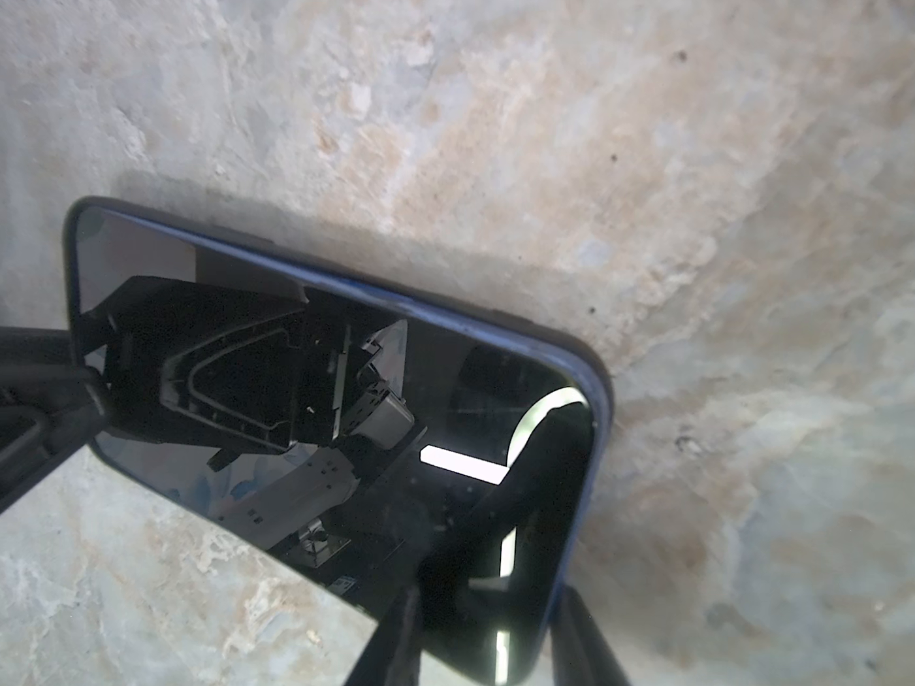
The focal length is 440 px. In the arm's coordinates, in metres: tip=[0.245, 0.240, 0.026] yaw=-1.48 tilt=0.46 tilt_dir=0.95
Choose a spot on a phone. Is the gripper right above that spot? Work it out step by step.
Phone: pixel (373, 423)
Where the gripper would land: (488, 597)
Error right in the picture ≈ -0.027 m
Error up in the picture ≈ 0.036 m
Picture right, in the arm's axes = (cos(yaw), sin(yaw)) = (cos(-1.48), sin(-1.48)) = (0.091, -0.996)
Picture up, in the arm's axes = (-sin(yaw), cos(yaw)) = (0.996, 0.091)
Move = error right · picture right + error up · picture up = -0.027 · (0.091, -0.996) + 0.036 · (0.996, 0.091) = (0.033, 0.030) m
Goal = tip + move = (0.245, 0.240) + (0.033, 0.030) = (0.278, 0.270) m
Distance to move = √(0.033² + 0.030²) = 0.045 m
Lined up (within 0.02 m)? 0.045 ≥ 0.02, so no
